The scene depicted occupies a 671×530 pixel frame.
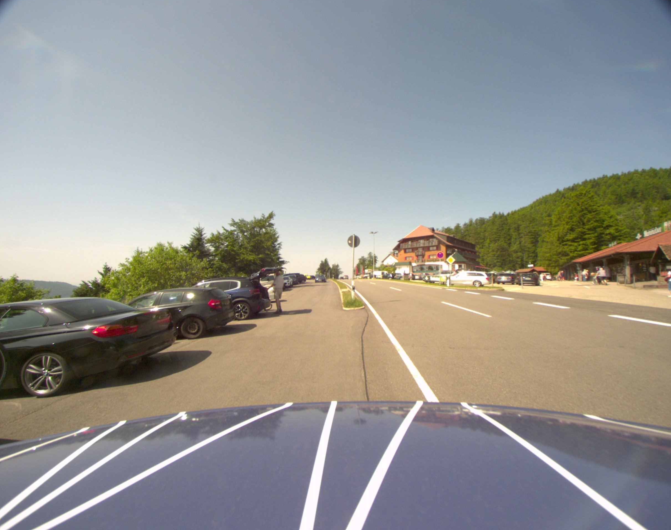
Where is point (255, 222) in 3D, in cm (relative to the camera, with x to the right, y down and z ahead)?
(-998, -531, 3183)

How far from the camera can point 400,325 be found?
25.0 ft

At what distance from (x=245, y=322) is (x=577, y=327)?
10.1 m

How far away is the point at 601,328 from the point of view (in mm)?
6481

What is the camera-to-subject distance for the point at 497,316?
8.40 meters

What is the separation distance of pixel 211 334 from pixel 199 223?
24.9 metres

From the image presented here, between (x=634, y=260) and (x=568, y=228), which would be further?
(x=568, y=228)

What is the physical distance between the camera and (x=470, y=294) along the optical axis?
51.0ft

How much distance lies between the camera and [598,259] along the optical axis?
107 ft

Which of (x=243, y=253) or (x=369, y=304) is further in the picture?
(x=243, y=253)

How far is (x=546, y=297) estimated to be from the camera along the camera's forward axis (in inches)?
540

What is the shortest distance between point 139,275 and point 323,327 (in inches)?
907

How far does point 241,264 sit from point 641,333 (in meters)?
34.1

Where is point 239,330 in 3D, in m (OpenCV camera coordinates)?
(-3.14, 2.13, 8.08)

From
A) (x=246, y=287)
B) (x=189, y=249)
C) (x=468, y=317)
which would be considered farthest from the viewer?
(x=189, y=249)

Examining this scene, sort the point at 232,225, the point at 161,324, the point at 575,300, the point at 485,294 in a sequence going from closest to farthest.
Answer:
the point at 161,324
the point at 575,300
the point at 485,294
the point at 232,225

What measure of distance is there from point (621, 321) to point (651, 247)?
89.2 feet

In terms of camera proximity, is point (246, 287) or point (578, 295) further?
point (578, 295)

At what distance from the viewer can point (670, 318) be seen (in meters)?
7.83

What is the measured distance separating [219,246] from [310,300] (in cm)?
1810

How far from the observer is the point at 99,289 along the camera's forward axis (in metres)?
26.5

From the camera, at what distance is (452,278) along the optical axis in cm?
2519

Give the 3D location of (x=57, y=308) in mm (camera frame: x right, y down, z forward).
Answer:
(-14555, 2279, 13072)
